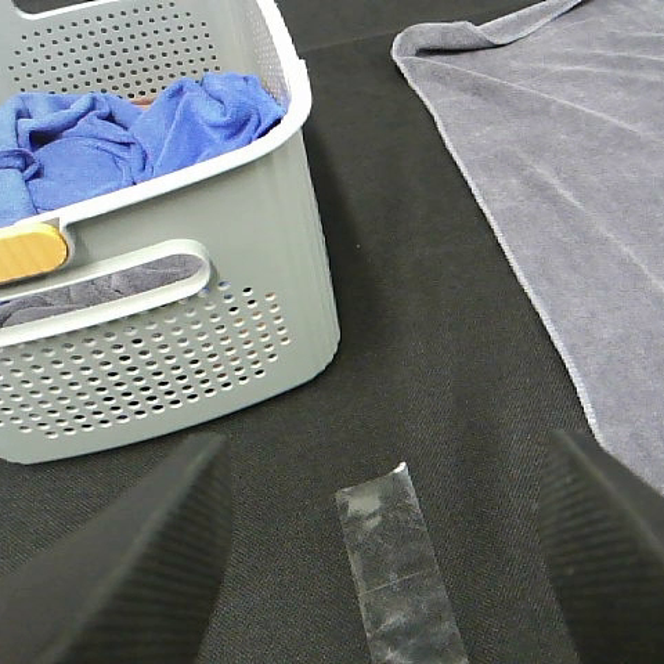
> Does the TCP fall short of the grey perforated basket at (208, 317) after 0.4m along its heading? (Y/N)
N
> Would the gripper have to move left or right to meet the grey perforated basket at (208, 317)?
left
